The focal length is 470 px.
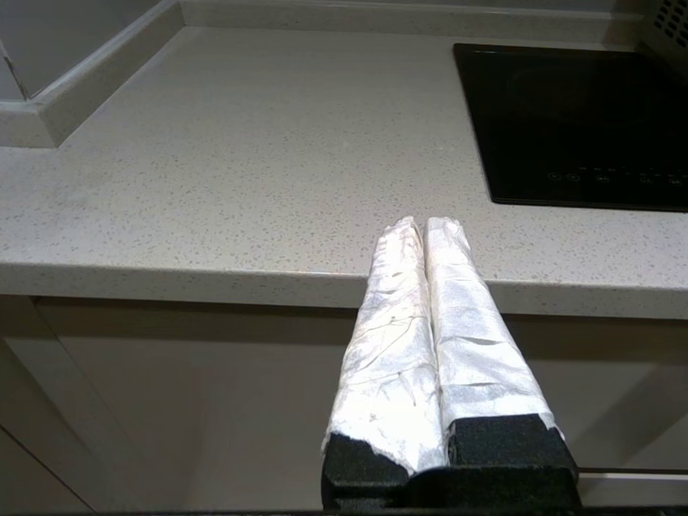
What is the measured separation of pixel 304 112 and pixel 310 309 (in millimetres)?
283

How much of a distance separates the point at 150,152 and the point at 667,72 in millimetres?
732

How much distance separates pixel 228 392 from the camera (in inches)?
21.55

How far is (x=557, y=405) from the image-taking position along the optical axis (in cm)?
54.0

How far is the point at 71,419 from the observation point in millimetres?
644

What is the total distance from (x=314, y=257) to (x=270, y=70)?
16.23 inches

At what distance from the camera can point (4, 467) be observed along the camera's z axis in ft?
2.05

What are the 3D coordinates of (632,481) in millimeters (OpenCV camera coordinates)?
(424, 329, 649)

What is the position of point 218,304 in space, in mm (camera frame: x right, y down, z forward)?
(-115, 44, 439)

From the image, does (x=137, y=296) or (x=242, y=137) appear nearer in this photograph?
(x=137, y=296)

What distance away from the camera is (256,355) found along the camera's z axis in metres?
0.49

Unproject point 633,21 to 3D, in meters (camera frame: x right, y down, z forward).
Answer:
(0.503, -0.410, 0.775)

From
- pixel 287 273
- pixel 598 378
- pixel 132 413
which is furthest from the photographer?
pixel 132 413

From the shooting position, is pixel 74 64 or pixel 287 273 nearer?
pixel 287 273

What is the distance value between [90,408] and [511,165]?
596 mm

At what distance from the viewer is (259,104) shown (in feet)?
2.00

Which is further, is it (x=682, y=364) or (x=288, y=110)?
(x=288, y=110)

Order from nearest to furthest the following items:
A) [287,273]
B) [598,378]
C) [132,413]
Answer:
[287,273]
[598,378]
[132,413]

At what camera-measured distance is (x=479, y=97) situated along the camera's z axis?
62.0cm

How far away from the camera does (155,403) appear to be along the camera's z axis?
58.4cm

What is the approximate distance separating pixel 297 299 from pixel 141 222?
16.3cm

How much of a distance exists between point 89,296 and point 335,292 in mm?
219

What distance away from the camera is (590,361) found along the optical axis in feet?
1.57
